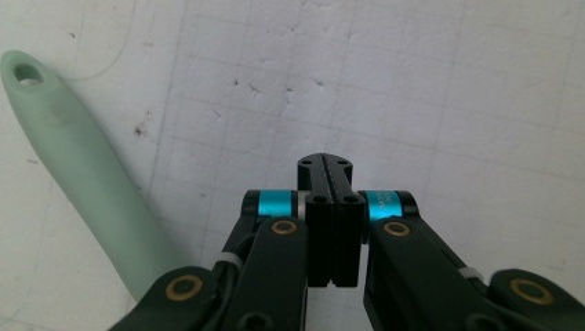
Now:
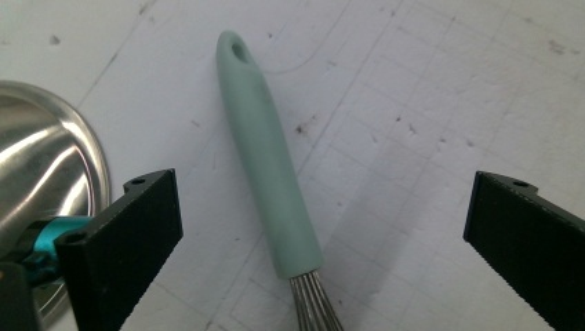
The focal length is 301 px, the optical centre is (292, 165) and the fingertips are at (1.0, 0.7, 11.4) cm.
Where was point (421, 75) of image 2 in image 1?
[246, 22]
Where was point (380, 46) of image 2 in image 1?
[192, 4]
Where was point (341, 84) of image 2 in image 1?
[165, 65]
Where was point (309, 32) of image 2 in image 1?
[113, 15]
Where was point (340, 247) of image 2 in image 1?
[217, 238]
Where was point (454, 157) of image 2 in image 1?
[306, 104]
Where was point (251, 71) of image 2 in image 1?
[45, 91]
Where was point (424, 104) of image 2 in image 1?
[258, 55]
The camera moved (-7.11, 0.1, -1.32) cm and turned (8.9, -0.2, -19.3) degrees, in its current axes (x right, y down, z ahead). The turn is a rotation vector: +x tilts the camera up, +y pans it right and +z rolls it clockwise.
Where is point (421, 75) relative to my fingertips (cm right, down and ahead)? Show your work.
In image 1: (246, 22)
Lens distortion: small
Without the rotation = (246, 22) rotated by (-8.9, 0.2, 19.3) degrees = (289, 69)
Parallax in x = 289 − 421 = -132 px
Pixels from centre = 289 − 292 = -3 px
Depth = (focal length × move right − pixels from centre × move ahead) ÷ parallax = (301 × (-7.11) − (-3) × (-1.32)) ÷ (-132) = (-2140.11 − 3.96) ÷ (-132) = -2144.07 ÷ (-132) = 16.2 cm
Right of the camera = (x − centre x) × depth ÷ focal length = (421 − 292) × 16.2 ÷ 301 = 6.9 cm
Down from the camera = (y − centre y) × depth ÷ focal length = (75 − 165) × 16.2 ÷ 301 = -4.8 cm
Offset = (right, down, depth) − fingertips = (6.9, -4.8, 16.2) − (1.0, 0.7, 11.4) = (5.9, -5.5, 4.8) cm
Is that point where the fingertips would close? no
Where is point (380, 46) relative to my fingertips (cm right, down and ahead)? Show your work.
In image 1: (192, 4)
Lens distortion: small
Without the rotation = (192, 4) rotated by (-8.9, 0.2, 19.3) degrees = (247, 38)
Parallax in x = 247 − 380 = -133 px
Pixels from centre = 247 − 292 = -45 px
Depth = (focal length × move right − pixels from centre × move ahead) ÷ parallax = (301 × (-7.11) − (-45) × (-1.32)) ÷ (-133) = (-2140.11 − 59.4) ÷ (-133) = -2199.51 ÷ (-133) = 16.5 cm
Right of the camera = (x − centre x) × depth ÷ focal length = (380 − 292) × 16.5 ÷ 301 = 4.8 cm
Down from the camera = (y − centre y) × depth ÷ focal length = (46 − 165) × 16.5 ÷ 301 = -6.5 cm
Offset = (right, down, depth) − fingertips = (4.8, -6.5, 16.5) − (1.0, 0.7, 11.4) = (3.8, -7.2, 5.1) cm
Is that point where the fingertips would close? no
